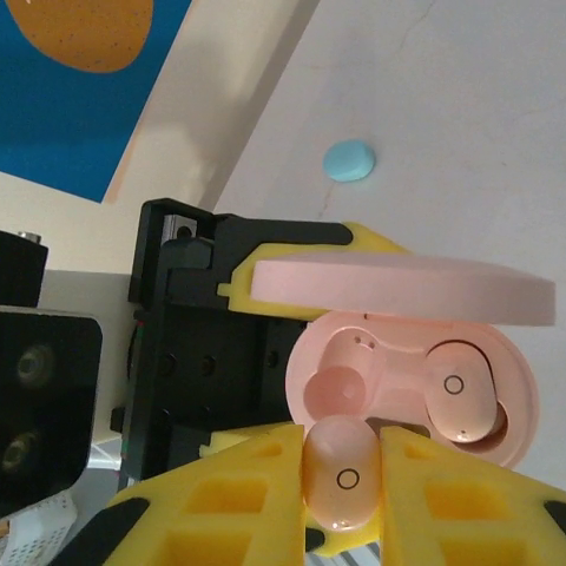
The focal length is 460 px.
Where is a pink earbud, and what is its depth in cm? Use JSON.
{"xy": [342, 447], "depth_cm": 8.2}
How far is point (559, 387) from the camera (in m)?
0.35
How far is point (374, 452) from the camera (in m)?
0.08
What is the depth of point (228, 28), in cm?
62.9
